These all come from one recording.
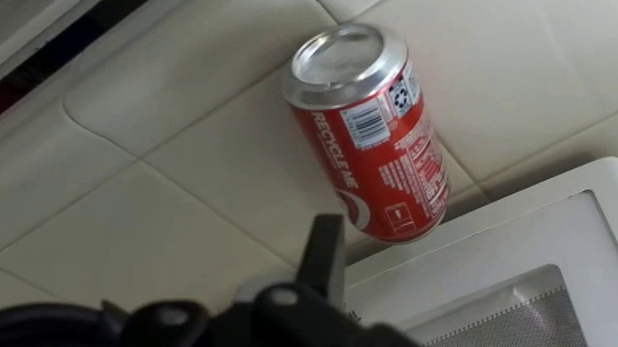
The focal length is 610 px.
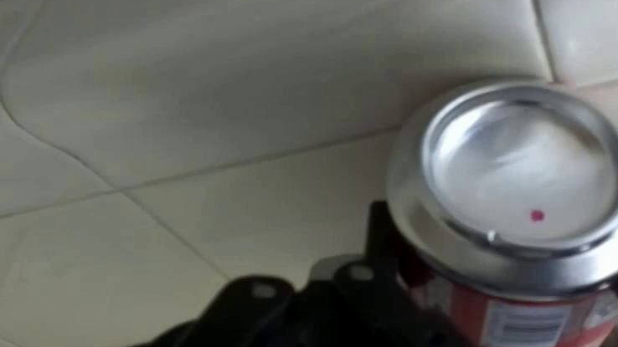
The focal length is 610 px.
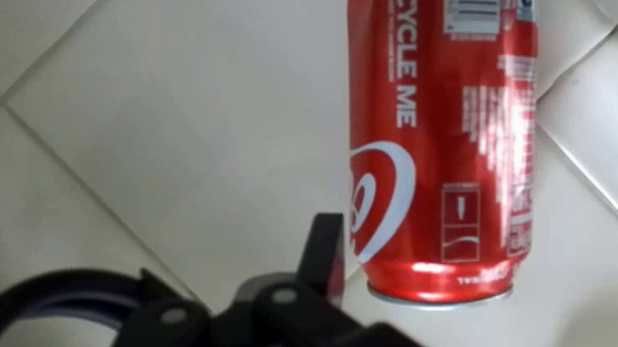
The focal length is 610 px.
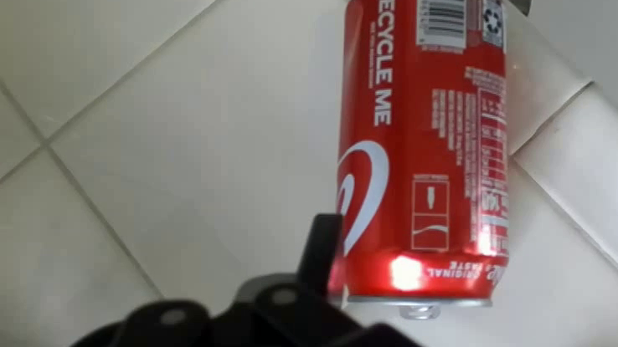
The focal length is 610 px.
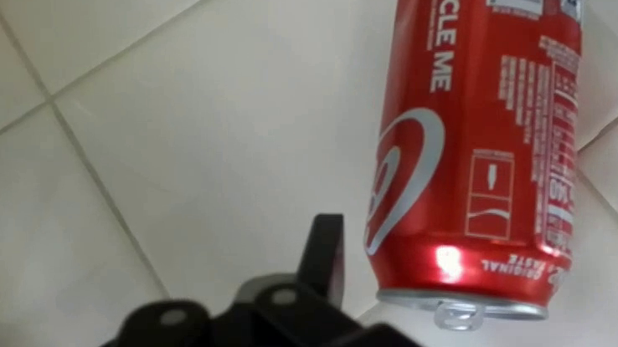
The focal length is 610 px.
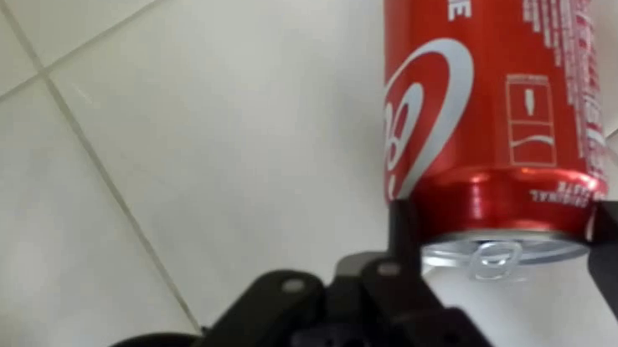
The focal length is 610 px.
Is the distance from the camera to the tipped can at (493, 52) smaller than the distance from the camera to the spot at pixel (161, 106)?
Yes
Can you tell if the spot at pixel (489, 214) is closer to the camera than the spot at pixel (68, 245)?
Yes
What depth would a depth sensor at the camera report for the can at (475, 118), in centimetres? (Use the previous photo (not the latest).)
17.6
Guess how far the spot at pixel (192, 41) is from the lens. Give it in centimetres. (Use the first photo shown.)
32.7
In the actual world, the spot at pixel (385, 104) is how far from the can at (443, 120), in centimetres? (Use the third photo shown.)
1.9
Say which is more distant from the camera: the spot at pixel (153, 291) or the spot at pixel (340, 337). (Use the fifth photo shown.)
spot at pixel (153, 291)
